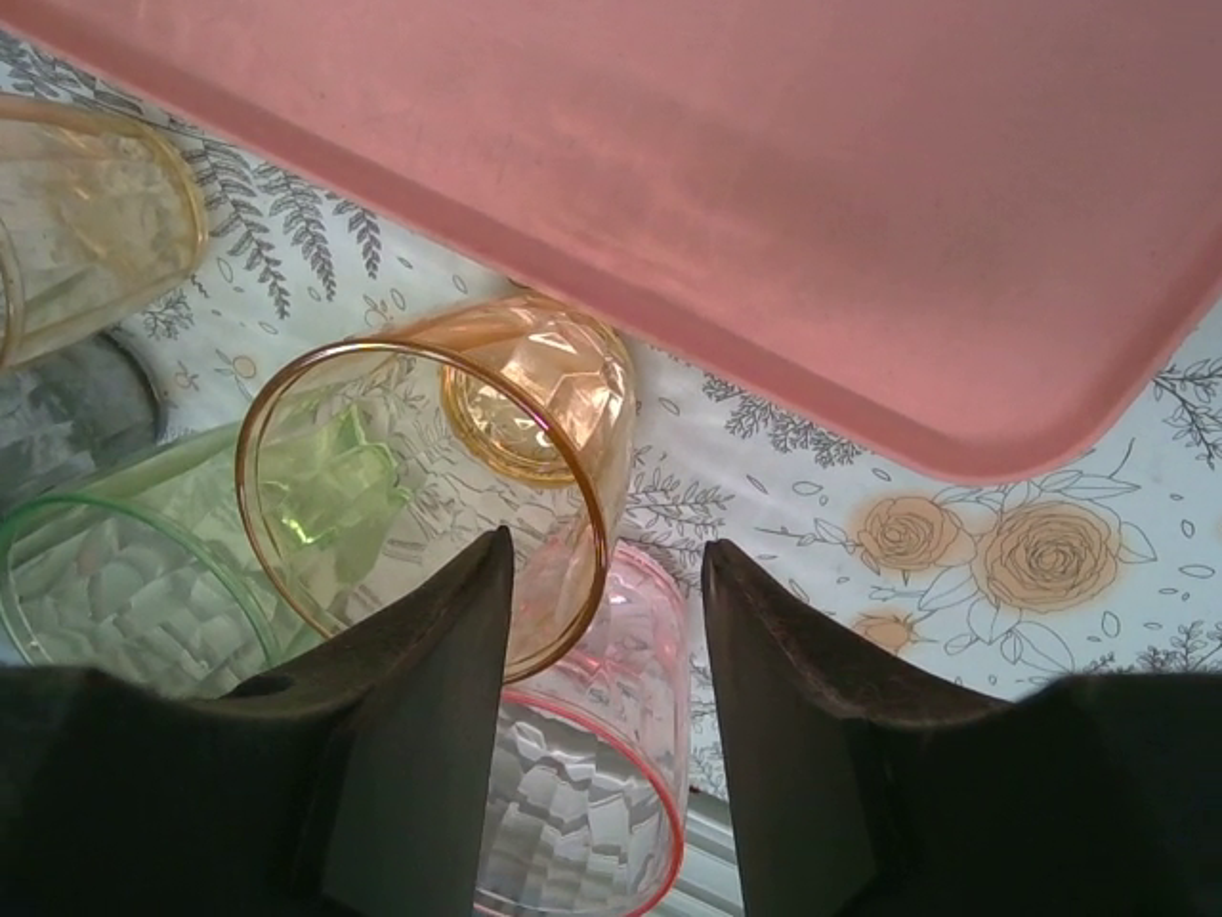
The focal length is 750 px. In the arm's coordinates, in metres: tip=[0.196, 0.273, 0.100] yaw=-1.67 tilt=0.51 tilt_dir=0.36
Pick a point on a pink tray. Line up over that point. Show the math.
Pink tray: pixel (930, 220)
Spot straight below the gripper: (606, 550)
Error right in the image ≈ 0.063 m
Error up in the image ≈ 0.055 m
Image right, in the arm's axes = (cos(yaw), sin(yaw)) = (cos(-1.67), sin(-1.67)) = (-0.099, -0.995)
Image up, in the arm's axes = (-sin(yaw), cos(yaw)) = (0.995, -0.099)
Move = error right × image right + error up × image up = 0.063 × (-0.099, -0.995) + 0.055 × (0.995, -0.099) = (0.048, -0.068) m
New position = tip + move = (0.196, 0.273) + (0.048, -0.068) = (0.244, 0.205) m
Distance to move = √(0.048² + (-0.068)²) = 0.083 m
Lined up already (within 0.02 m)? 0.083 ≥ 0.02, so no
